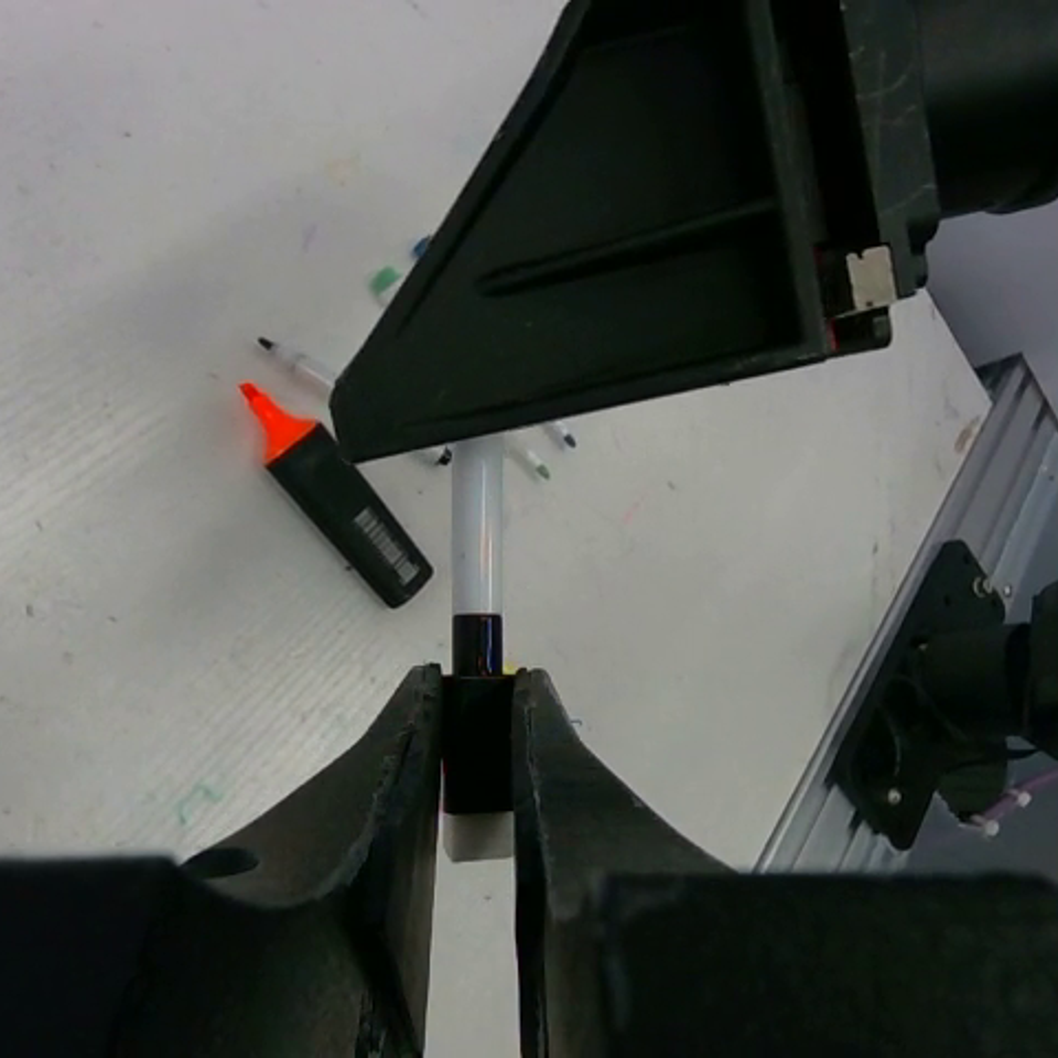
longest dimension the pen barrel at (333,494)
Answer in a sentence.

It's 0.071m long.

From this photo, how wide is the pen barrel at (333,494)? Tell me briefly.

Probably around 0.024m.

